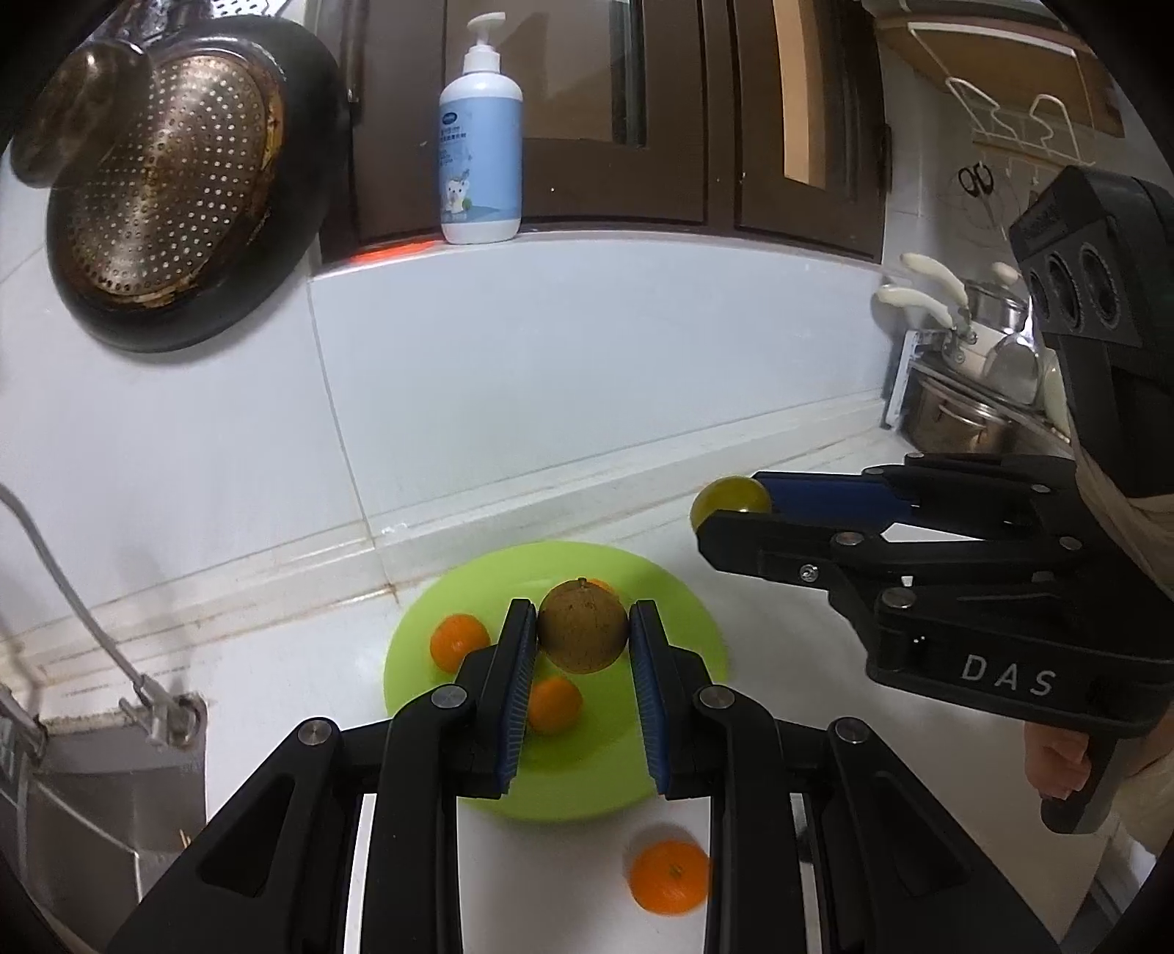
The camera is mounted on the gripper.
Would the brown round fruit at (580,617) make it through a 1 cm-wide passage? Write 1 for yes and 0 for no.
0
between the large orange at (458,634) and the green plate which is further from camera
Reply in plain English.
Of the large orange at (458,634) and the green plate, the camera is farther from the large orange.
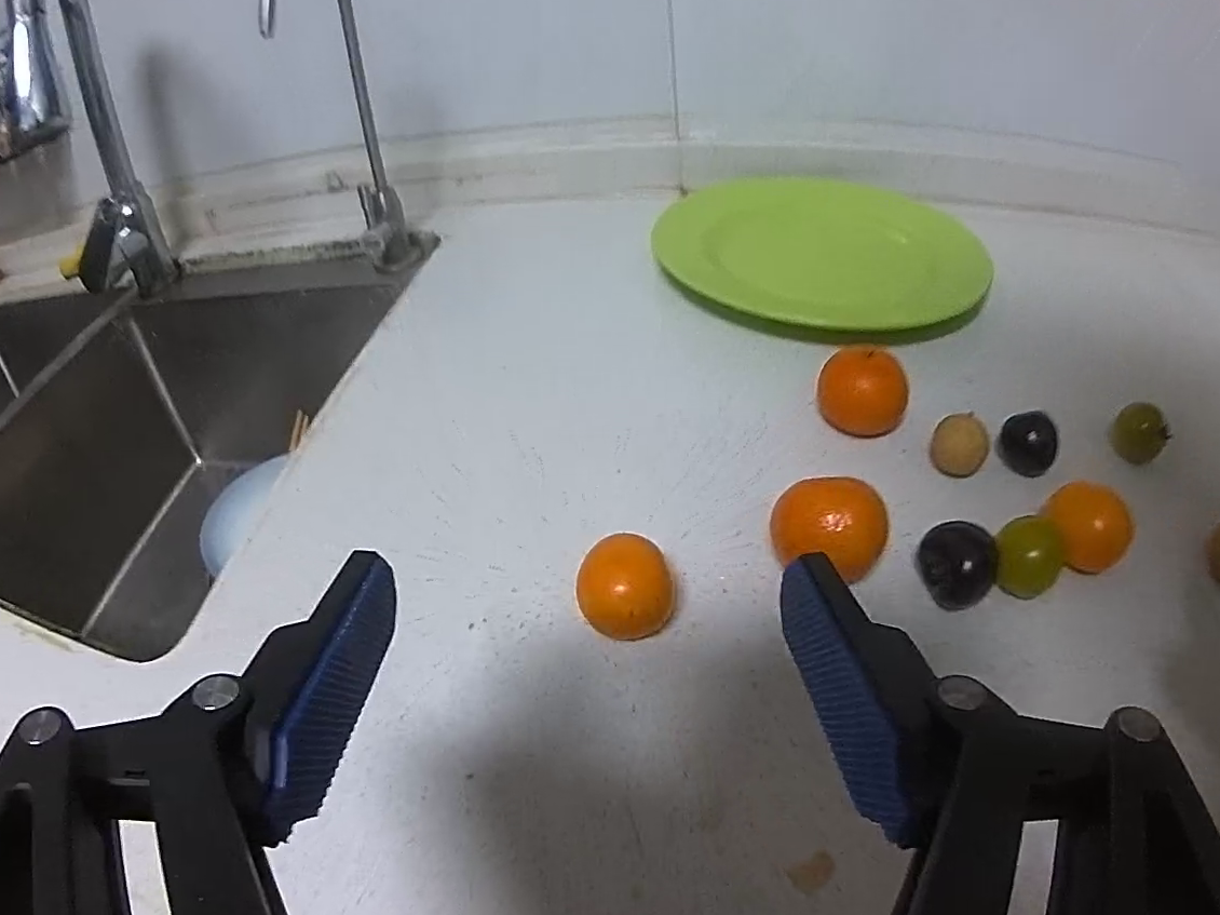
Would the bigger orange at (622,579) make it through a 7 cm-wide passage? Write 1 for yes and 0 for no.
1
between the green plate and the green fruit at (1029,545) which is further from camera
Reply in plain English.
Of the green plate and the green fruit at (1029,545), the camera is farther from the green plate.
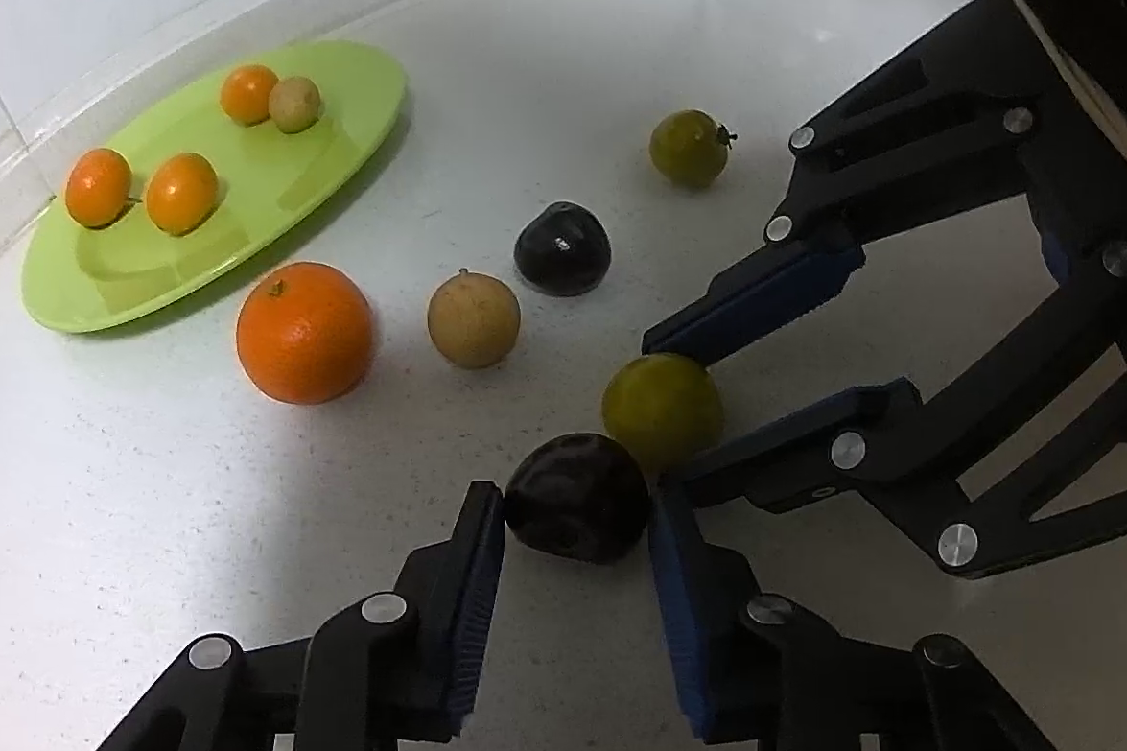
Would the green fruit at (691,147) make it through a 5 cm-wide passage? Write 1 for yes and 0 for no.
1
between the tan fruit at (473,311) and the green fruit at (691,147) which is further from camera
Reply in plain English.
Of the tan fruit at (473,311) and the green fruit at (691,147), the camera is farther from the green fruit.
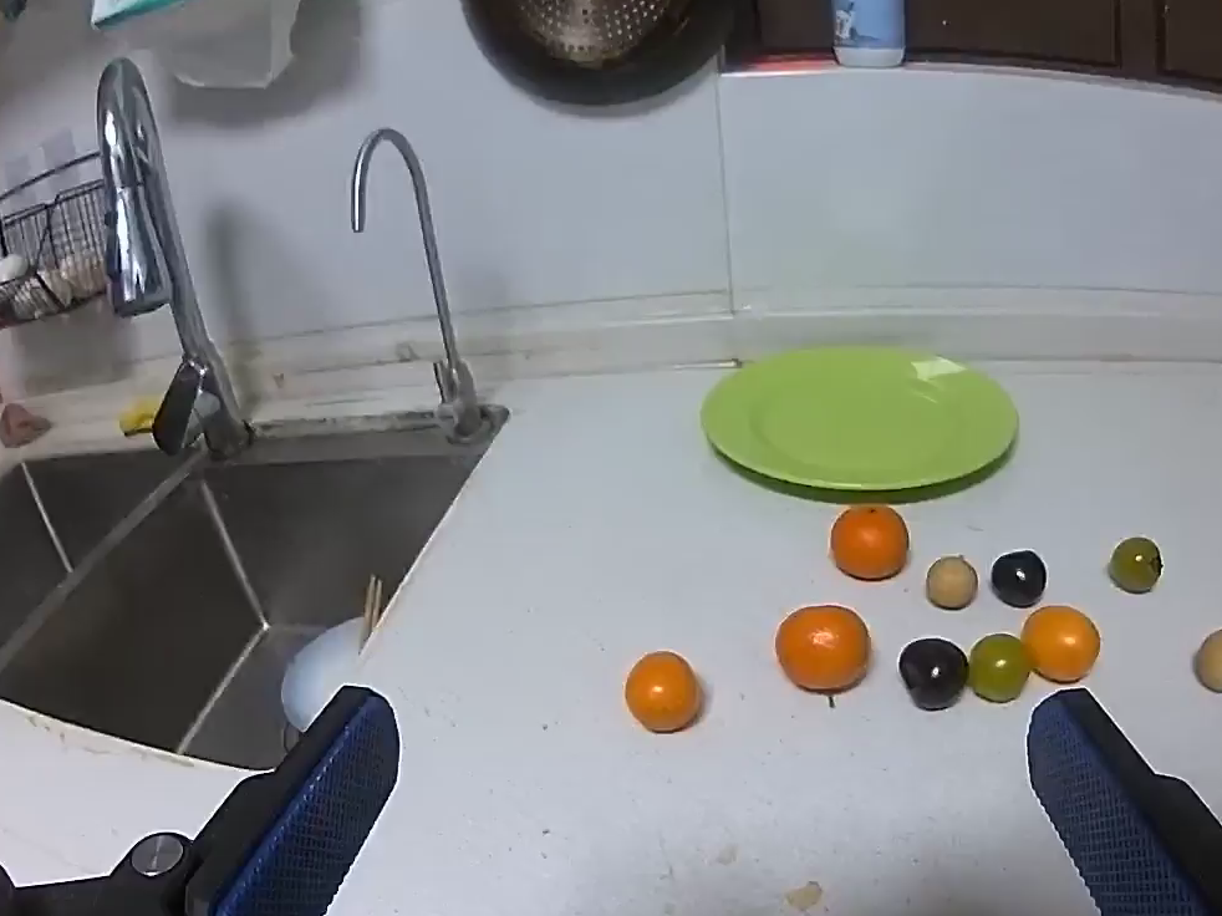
Would the orange fruit at (821,645) make it through a 5.4 cm-wide passage? Write 1 for yes and 0 for no.
1
between the green plate and the orange fruit at (821,645) which is further from camera
Reply in plain English.
Of the green plate and the orange fruit at (821,645), the camera is farther from the green plate.
